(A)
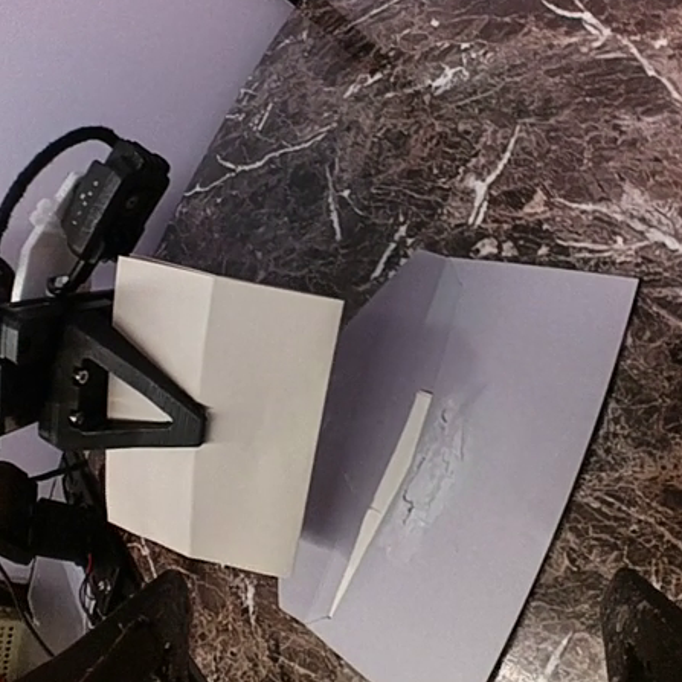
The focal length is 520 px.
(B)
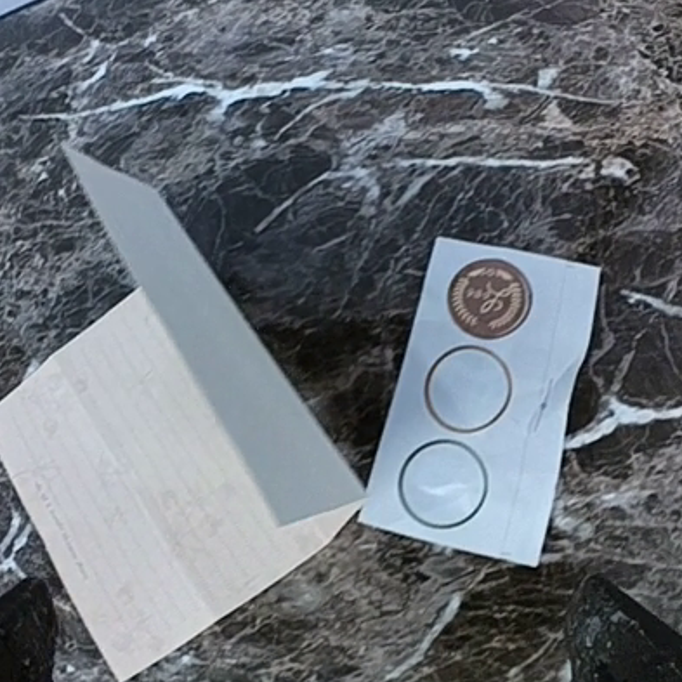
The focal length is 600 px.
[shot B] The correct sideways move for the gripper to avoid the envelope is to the right.
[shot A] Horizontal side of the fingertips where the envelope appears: right
